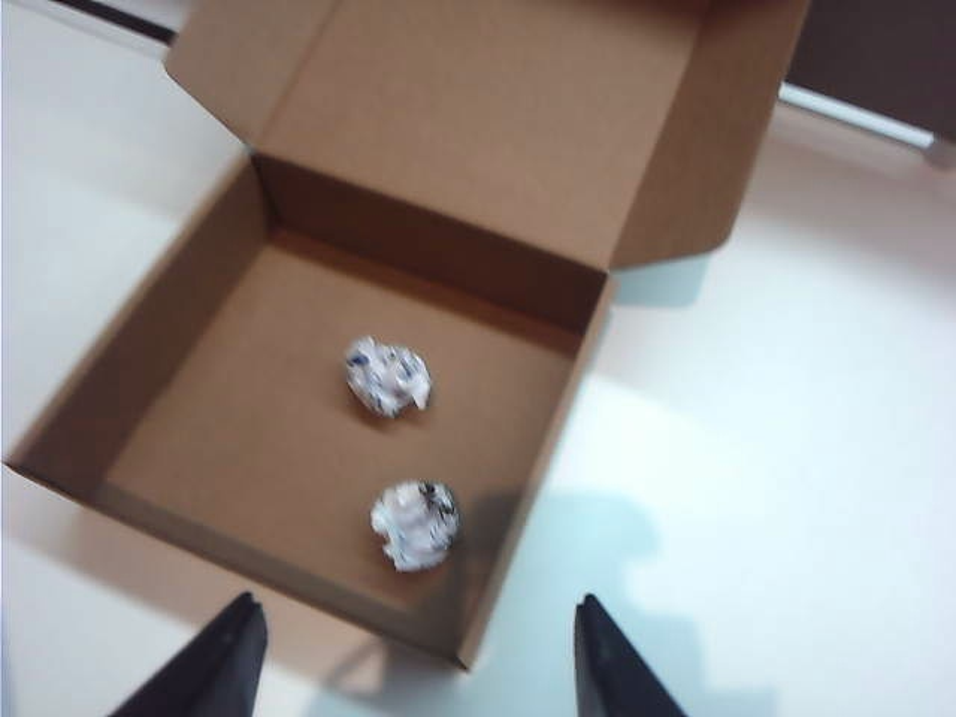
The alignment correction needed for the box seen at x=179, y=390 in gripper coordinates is 15.5 centimeters to the left and 11.8 centimeters down.
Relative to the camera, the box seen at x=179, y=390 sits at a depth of 35.4 centimeters.
